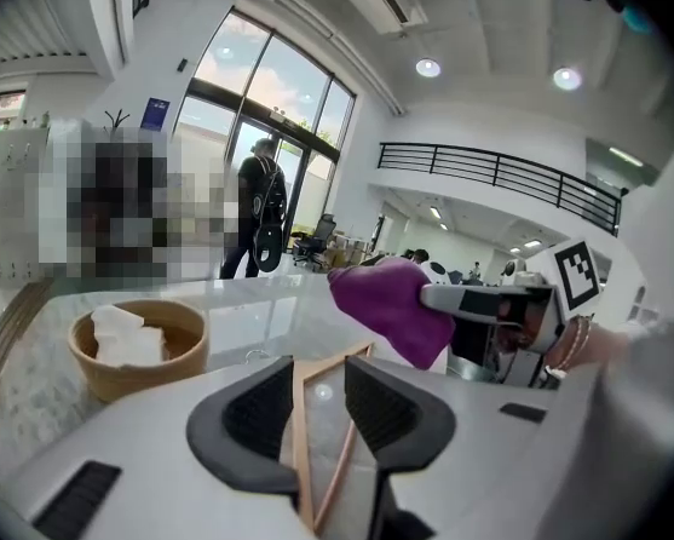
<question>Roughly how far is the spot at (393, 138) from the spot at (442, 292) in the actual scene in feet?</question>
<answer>About 19.8 feet.</answer>
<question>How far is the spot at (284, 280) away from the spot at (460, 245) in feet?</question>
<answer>About 23.2 feet.</answer>
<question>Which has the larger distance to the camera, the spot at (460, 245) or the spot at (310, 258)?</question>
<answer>The spot at (460, 245).</answer>
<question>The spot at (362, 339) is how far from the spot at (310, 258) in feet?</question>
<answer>About 11.0 feet.</answer>
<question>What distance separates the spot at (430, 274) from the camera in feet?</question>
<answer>About 5.6 feet.</answer>
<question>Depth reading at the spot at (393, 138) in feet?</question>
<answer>About 15.0 feet.</answer>
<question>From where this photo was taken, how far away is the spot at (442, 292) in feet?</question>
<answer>About 0.5 feet.</answer>
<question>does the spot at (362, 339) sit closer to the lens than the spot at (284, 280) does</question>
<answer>Yep.</answer>
